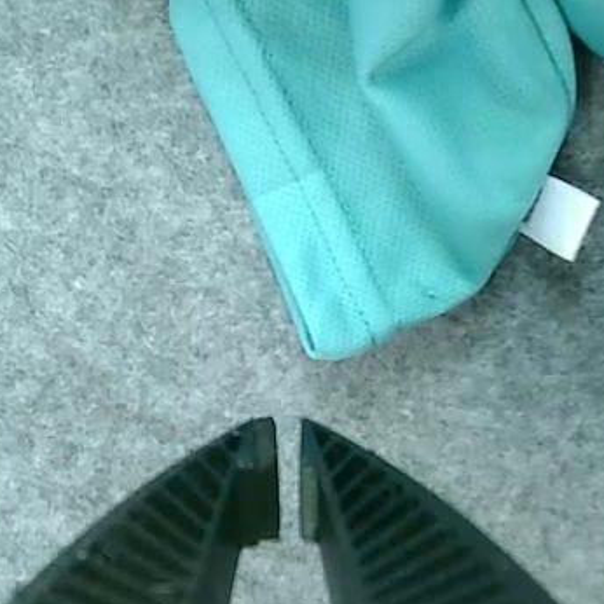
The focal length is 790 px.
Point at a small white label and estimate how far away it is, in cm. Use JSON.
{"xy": [561, 219], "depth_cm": 16.0}
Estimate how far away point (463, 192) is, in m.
0.160
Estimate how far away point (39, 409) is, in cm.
20.2
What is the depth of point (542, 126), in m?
0.154
